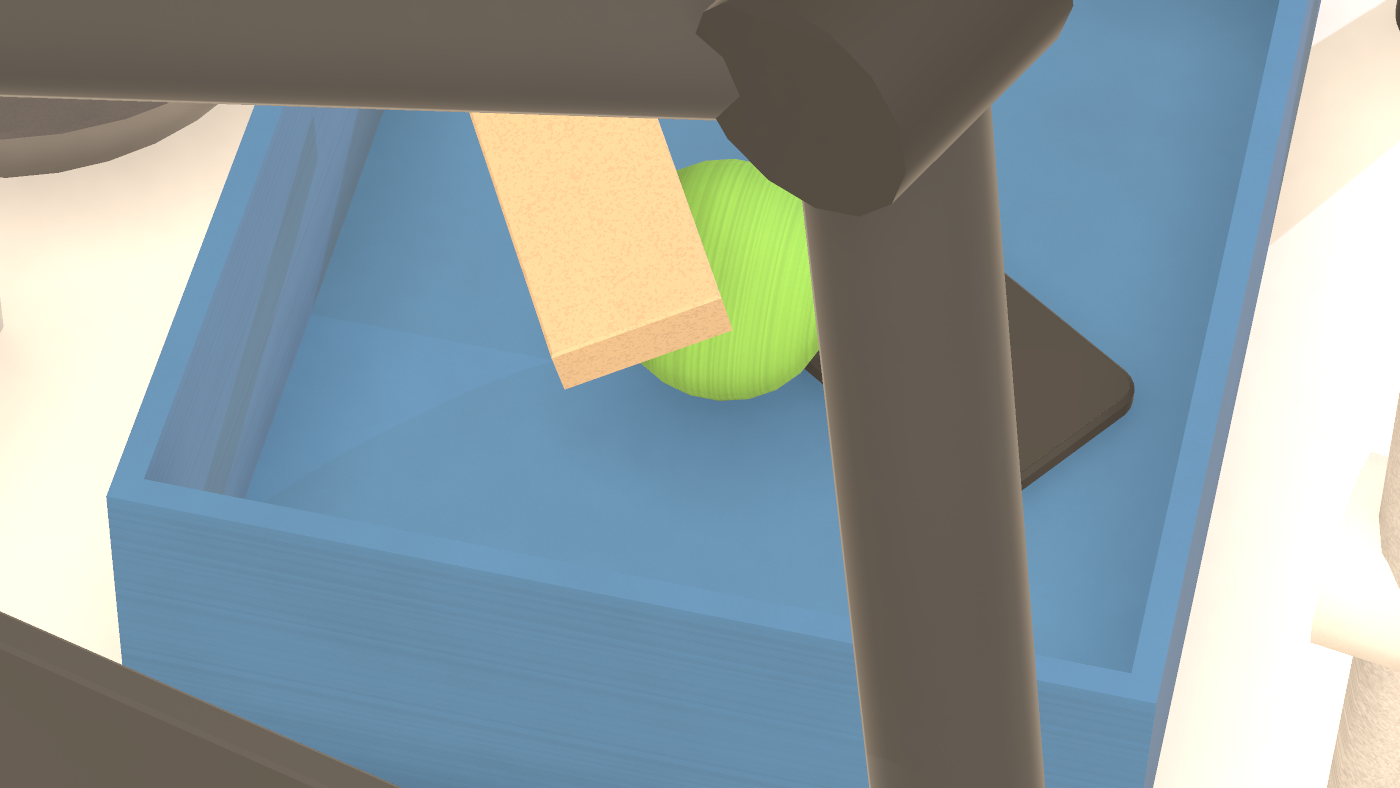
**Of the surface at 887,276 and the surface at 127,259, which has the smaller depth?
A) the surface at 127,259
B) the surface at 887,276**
B) the surface at 887,276

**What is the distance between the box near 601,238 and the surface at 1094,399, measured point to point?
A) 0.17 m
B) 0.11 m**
A) 0.17 m

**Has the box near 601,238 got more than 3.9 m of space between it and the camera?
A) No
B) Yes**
A) No

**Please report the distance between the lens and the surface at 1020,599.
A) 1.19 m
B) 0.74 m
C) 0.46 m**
A) 1.19 m

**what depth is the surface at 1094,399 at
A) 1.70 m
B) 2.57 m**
A) 1.70 m

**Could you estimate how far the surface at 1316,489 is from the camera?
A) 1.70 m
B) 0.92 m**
A) 1.70 m

